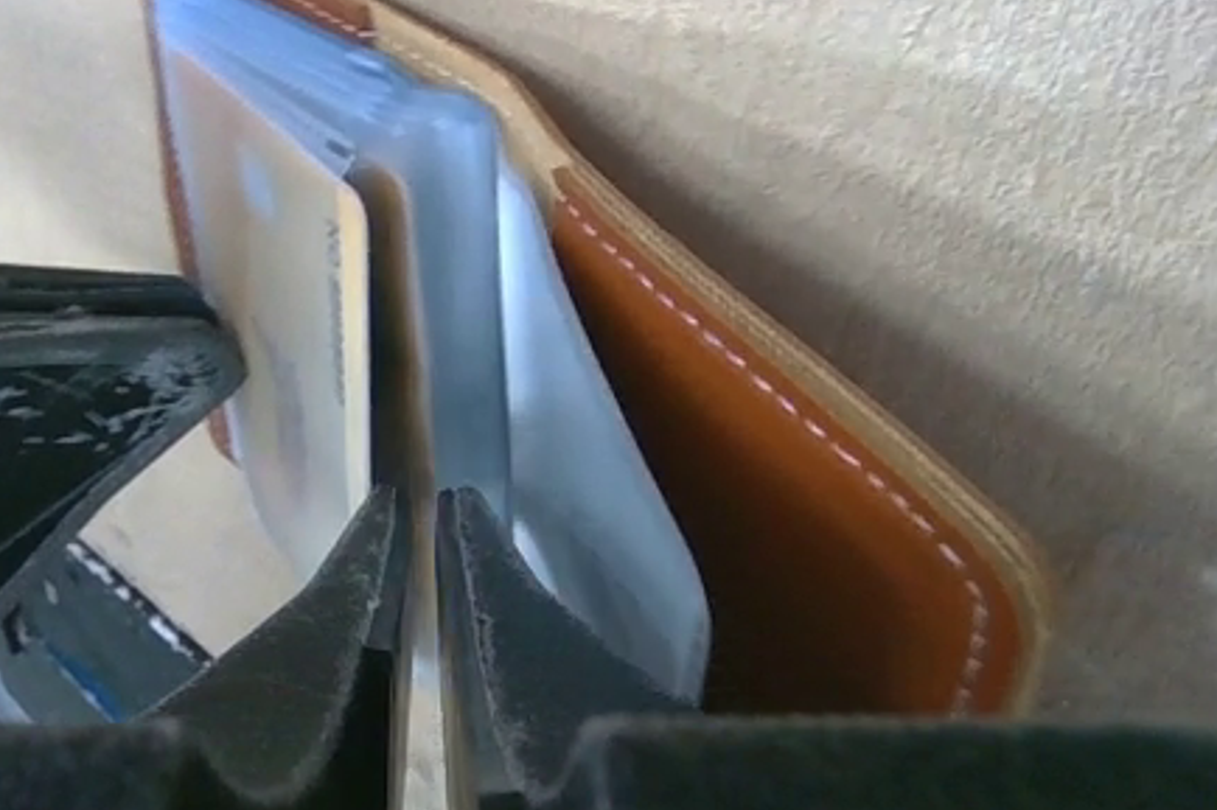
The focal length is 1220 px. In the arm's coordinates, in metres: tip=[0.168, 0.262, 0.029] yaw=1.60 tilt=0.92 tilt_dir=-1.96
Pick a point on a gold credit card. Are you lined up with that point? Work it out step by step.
Gold credit card: pixel (267, 203)
Where the gripper would land if lowered straight down: (548, 443)
Offset right in the image ≈ -0.036 m
Offset up in the image ≈ 0.027 m
Image right, in the arm's axes = (cos(yaw), sin(yaw)) = (cos(1.60), sin(1.60)) = (-0.029, 1.000)
Image up, in the arm's axes = (-sin(yaw), cos(yaw)) = (-1.000, -0.029)
Move = offset right · image right + offset up · image up = -0.036 · (-0.029, 1.000) + 0.027 · (-1.000, -0.029) = (-0.026, -0.037) m
Goal = tip + move = (0.168, 0.262) + (-0.026, -0.037) = (0.142, 0.225) m
Length of the move = √((-0.026)² + (-0.037)²) = 0.045 m
Lined up (within 0.02 m)? 0.045 ≥ 0.02, so no
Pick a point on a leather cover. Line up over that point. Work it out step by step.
Leather cover: pixel (870, 567)
Where the gripper would land if lowered straight down: (548, 443)
Offset right in the image ≈ 0.052 m
Offset up in the image ≈ 0.019 m (as if seen from straight overhead; perspective puts the point's pixel below the landing spot)
Image right, in the arm's axes = (cos(yaw), sin(yaw)) = (cos(1.60), sin(1.60)) = (-0.029, 1.000)
Image up, in the arm's axes = (-sin(yaw), cos(yaw)) = (-1.000, -0.029)
Move = offset right · image right + offset up · image up = 0.052 · (-0.029, 1.000) + 0.019 · (-1.000, -0.029) = (-0.021, 0.051) m
Goal = tip + move = (0.168, 0.262) + (-0.021, 0.051) = (0.147, 0.313) m
Length of the move = √((-0.021)² + 0.051²) = 0.055 m
Lined up to begin with (within 0.02 m)? 0.055 ≥ 0.02, so no
